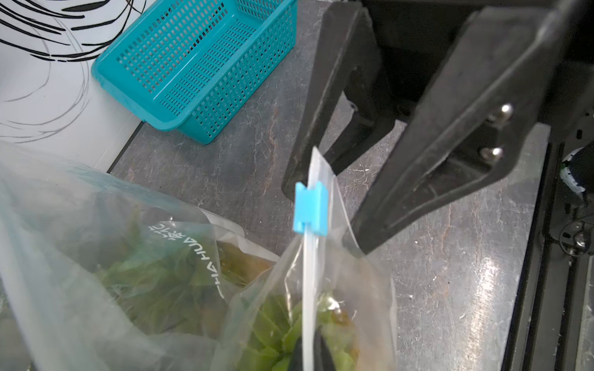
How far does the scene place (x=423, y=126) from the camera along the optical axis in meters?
0.08

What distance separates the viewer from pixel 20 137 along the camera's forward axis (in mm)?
443

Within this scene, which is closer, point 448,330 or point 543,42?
point 543,42

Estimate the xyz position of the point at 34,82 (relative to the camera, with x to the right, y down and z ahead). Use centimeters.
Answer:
(-41.8, -15.3, 44.2)

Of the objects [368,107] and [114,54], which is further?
[114,54]

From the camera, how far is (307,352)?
75mm

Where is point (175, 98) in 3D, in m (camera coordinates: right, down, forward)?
(-0.257, -0.171, 0.570)

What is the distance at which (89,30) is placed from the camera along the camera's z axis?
485mm

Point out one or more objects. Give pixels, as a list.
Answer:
- pineapple (271, 348)

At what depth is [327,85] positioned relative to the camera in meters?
0.11

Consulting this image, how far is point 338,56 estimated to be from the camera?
0.348ft

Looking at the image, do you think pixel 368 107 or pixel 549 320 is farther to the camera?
pixel 549 320

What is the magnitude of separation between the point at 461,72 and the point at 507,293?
353mm

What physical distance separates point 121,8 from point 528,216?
0.76m

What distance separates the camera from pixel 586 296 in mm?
278

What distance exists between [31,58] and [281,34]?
1.302ft

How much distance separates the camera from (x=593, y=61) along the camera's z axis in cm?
7.6

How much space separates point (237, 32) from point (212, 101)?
10.21 inches
